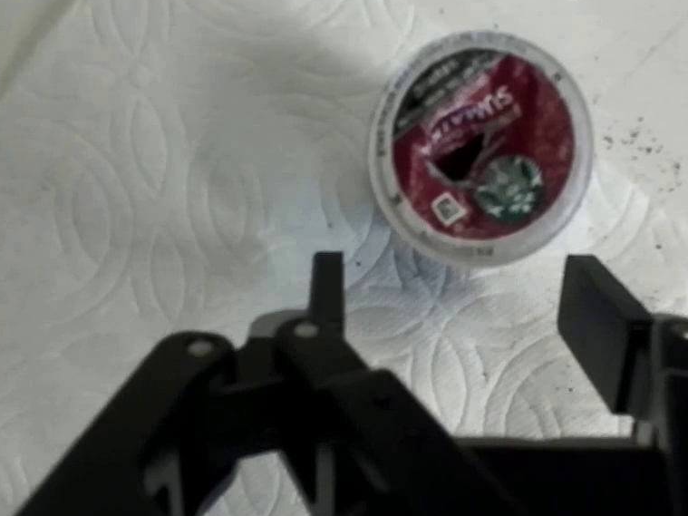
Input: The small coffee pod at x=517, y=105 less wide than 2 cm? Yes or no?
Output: No.
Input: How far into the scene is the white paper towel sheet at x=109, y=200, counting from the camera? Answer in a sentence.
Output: The camera is separated from the white paper towel sheet at x=109, y=200 by 18.7 cm.
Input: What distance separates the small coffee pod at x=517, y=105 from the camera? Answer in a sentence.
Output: The camera is separated from the small coffee pod at x=517, y=105 by 14.7 cm.
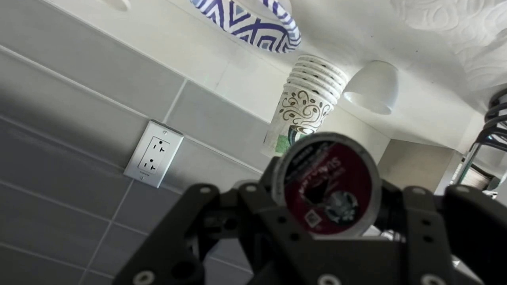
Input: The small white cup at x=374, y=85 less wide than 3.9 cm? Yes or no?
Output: No.
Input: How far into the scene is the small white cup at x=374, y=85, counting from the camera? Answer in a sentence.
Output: The camera is separated from the small white cup at x=374, y=85 by 33.5 cm.
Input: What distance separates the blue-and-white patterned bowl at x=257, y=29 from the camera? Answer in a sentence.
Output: The camera is separated from the blue-and-white patterned bowl at x=257, y=29 by 38.0 cm.
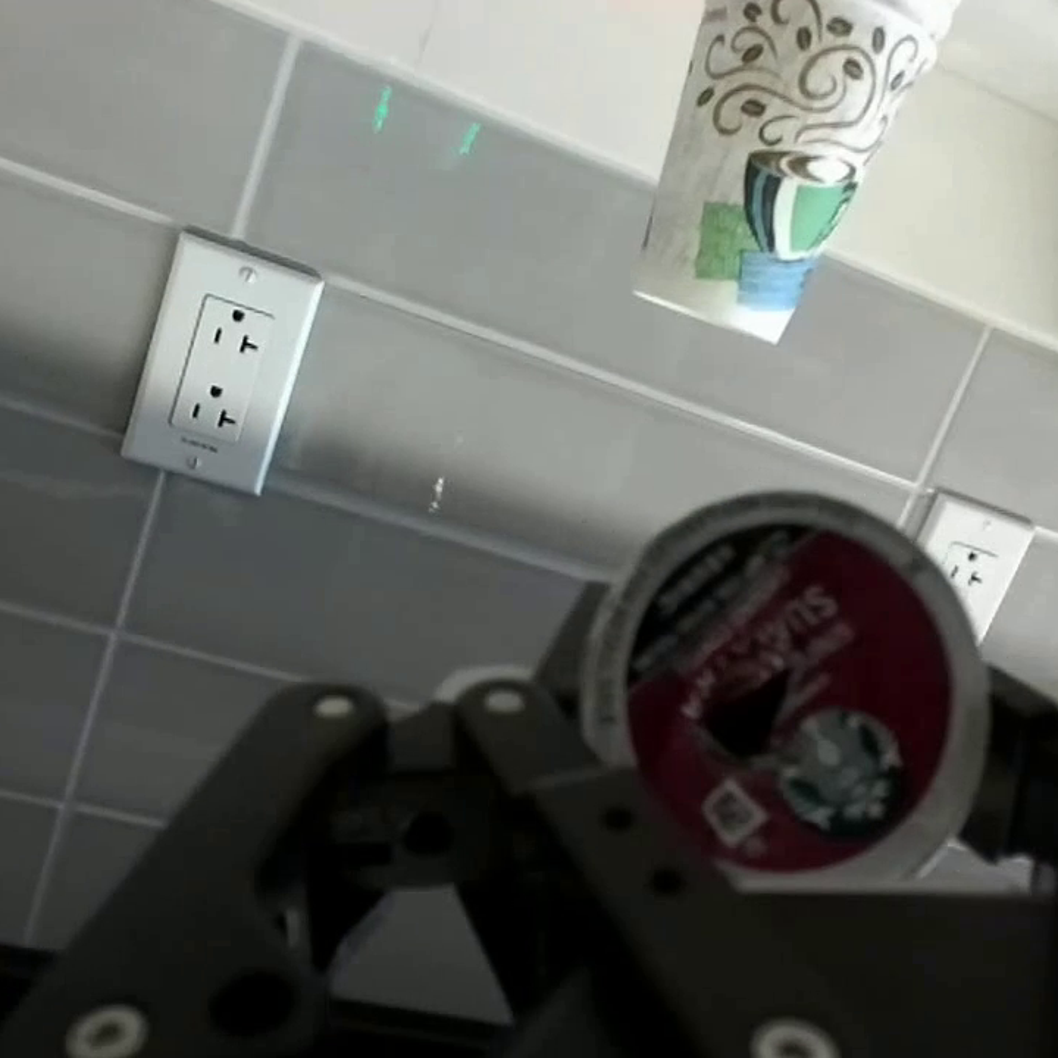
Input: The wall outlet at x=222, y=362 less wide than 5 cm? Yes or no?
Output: No.
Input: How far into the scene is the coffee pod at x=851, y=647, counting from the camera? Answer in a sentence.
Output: The camera is separated from the coffee pod at x=851, y=647 by 13.6 cm.
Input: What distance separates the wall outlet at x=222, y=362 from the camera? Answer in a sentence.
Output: The camera is separated from the wall outlet at x=222, y=362 by 52.6 cm.
